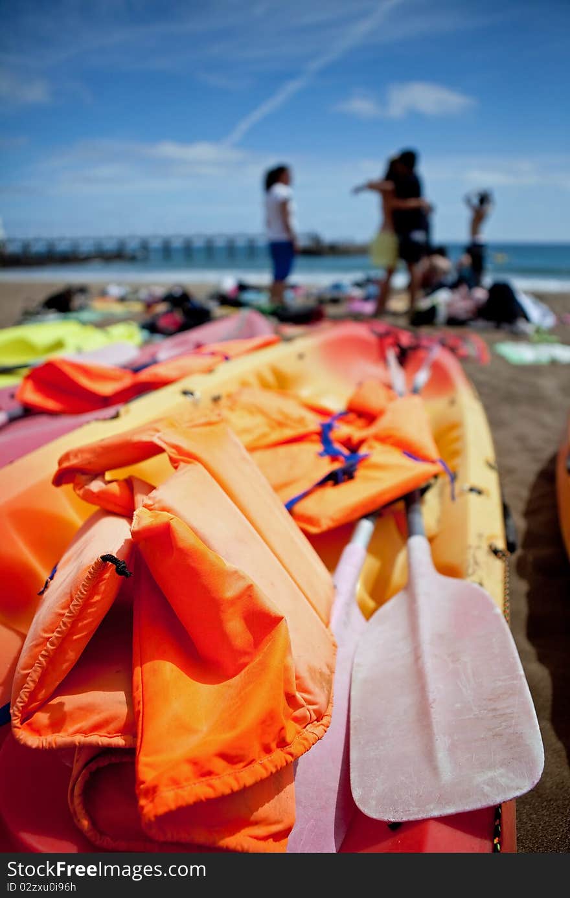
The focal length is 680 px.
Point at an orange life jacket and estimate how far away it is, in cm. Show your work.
Location: (181, 645)
Edge pixels: (177, 423), (188, 843)
Size in pixels = √((188 - 177)² + (843 - 423)²) = 420 px
Actual size ≈ 50.5 cm
Distance = focal length · actual size / size in pixels = 680 · 50.5 / 420 = 81.8 cm
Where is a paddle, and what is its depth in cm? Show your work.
Location: (333, 748)
Edge pixels: (312, 849), (395, 357)
Size in pixels = √((395 - 312)² + (849 - 357)²) = 499 px
Actual size ≈ 68.3 cm
Distance = focal length · actual size / size in pixels = 680 · 68.3 / 499 = 93.1 cm
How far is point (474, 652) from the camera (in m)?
1.008
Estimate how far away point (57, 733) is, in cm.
76.7
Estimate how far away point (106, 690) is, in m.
0.805
